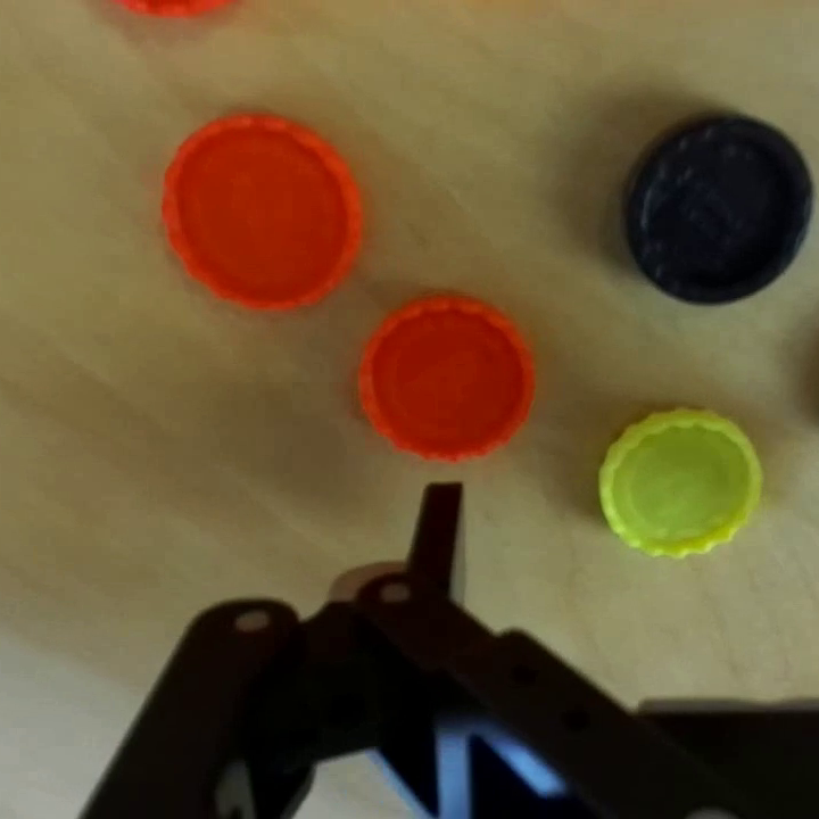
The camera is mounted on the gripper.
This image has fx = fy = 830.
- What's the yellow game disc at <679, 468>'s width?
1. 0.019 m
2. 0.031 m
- 2
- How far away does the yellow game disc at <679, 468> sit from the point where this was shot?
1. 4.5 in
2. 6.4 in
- 2
